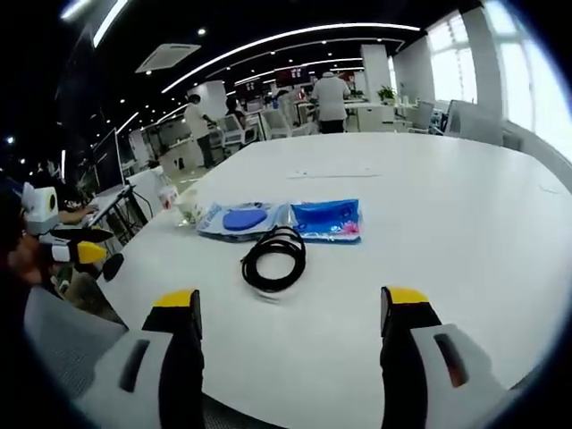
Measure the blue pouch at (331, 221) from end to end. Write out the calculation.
True size ≈ 12.7 cm
Edge pixels: (294, 221), (360, 221)
Size in the image = 360 - 294 = 66 px
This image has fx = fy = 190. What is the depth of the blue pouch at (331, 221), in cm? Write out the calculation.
Depth = focal length * true size / size in the image = 190 * 12.7 / 66 = 36.6 cm
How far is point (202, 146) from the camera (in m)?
3.38
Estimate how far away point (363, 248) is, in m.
0.29
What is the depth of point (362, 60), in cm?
383.3
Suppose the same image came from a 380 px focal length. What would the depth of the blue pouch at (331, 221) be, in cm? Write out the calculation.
Depth = focal length * true size / size in the image = 380 * 12.7 / 66 = 73.1 cm
